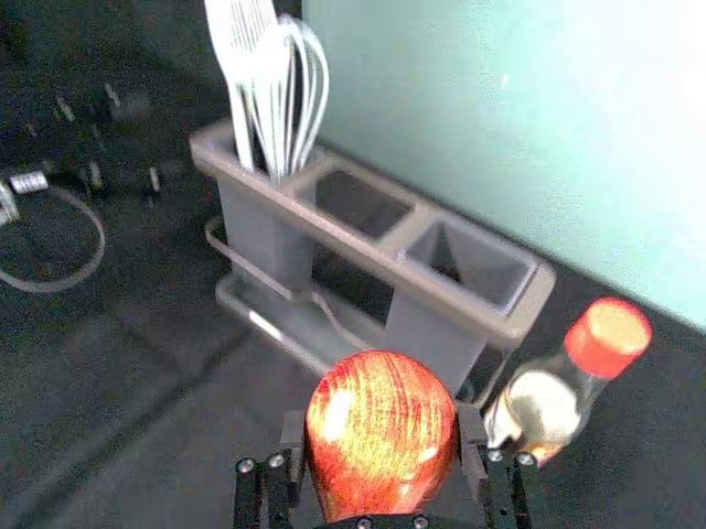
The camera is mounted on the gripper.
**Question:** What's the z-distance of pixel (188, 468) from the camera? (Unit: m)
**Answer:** approx. 0.304 metres

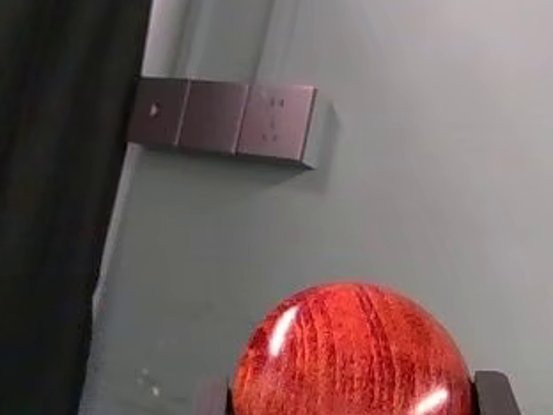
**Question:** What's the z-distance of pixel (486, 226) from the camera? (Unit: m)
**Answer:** approx. 0.684 metres

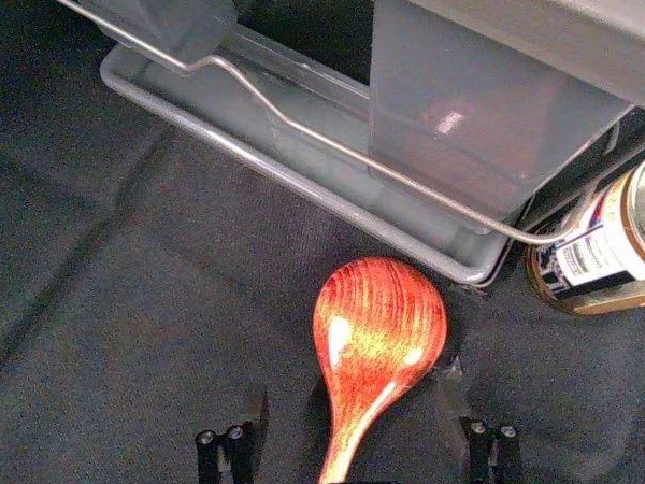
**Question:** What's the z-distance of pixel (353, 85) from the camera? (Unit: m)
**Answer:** approx. 0.225 metres

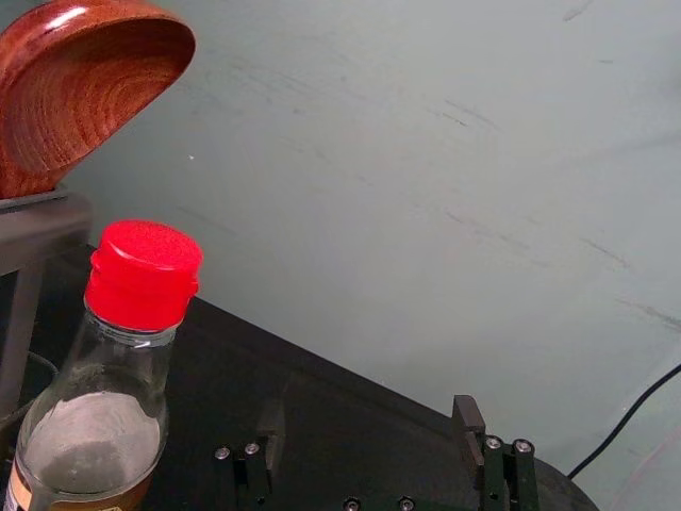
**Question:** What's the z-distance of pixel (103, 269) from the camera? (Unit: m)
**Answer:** approx. 0.114 metres

